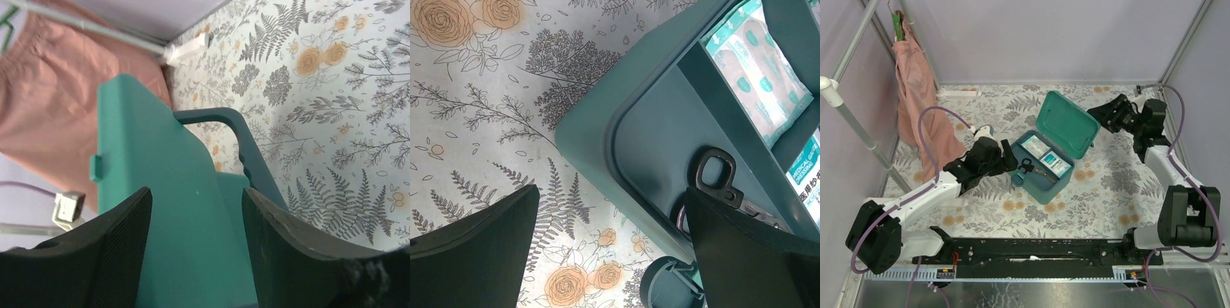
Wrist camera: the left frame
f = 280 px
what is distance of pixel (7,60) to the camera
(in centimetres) 57.2 centimetres.
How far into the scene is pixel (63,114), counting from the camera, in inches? 24.7 inches.
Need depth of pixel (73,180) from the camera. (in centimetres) 61.1 centimetres.
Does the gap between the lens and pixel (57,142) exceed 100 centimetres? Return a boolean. False
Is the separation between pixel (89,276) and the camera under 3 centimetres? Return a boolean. False
